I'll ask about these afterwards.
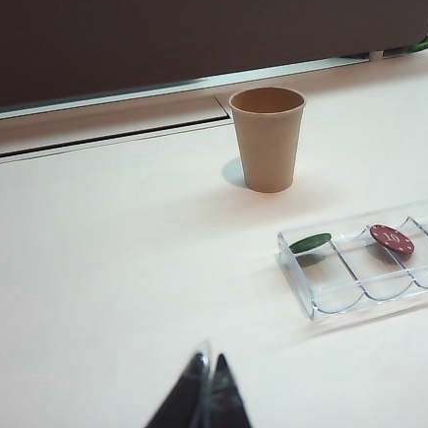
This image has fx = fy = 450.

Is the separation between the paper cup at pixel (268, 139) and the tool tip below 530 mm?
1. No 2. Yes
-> 2.
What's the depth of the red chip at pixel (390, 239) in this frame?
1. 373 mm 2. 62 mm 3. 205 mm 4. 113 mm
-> 1.
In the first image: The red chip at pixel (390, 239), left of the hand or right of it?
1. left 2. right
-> 2.
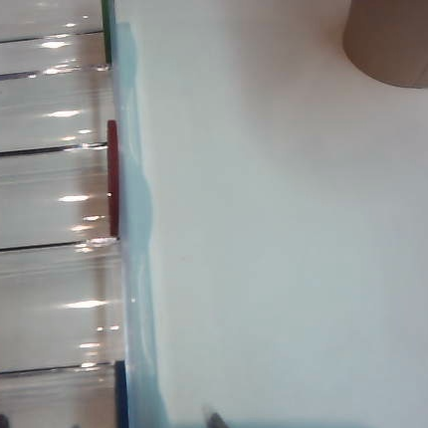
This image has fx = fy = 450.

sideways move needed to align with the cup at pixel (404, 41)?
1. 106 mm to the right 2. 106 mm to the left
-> 1.
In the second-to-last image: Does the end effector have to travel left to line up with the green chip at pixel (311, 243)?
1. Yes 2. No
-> 2.
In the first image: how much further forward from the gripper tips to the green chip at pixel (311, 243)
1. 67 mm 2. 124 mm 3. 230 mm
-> 3.
